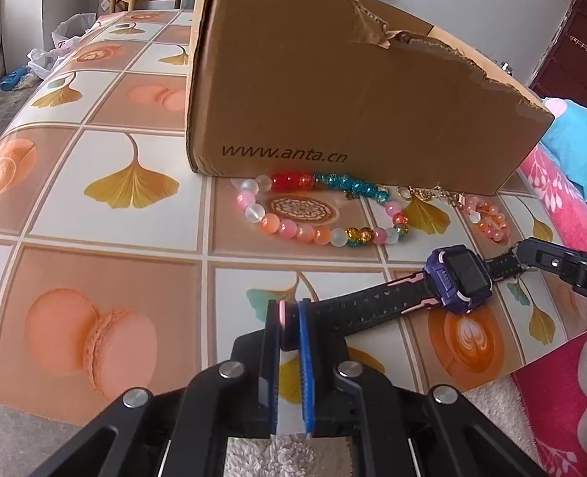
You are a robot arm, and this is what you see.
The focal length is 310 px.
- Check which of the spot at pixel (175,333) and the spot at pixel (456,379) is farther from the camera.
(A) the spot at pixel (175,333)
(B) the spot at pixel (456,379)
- (B) the spot at pixel (456,379)
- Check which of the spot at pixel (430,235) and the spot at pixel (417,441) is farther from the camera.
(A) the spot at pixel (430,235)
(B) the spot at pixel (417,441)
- (A) the spot at pixel (430,235)
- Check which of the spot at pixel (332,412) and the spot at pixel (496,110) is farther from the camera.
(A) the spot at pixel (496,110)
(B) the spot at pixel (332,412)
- (A) the spot at pixel (496,110)
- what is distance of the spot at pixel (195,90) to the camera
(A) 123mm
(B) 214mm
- (A) 123mm
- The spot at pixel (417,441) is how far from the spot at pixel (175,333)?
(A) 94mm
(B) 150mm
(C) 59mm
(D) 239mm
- (A) 94mm
